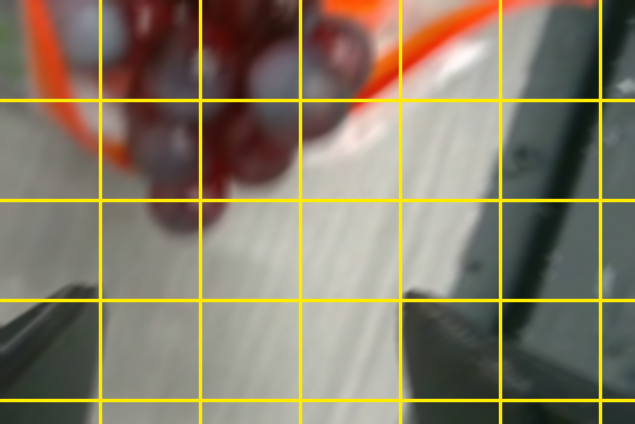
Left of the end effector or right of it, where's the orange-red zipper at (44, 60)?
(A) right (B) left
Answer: (B)
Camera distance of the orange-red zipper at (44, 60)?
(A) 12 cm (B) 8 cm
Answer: (A)
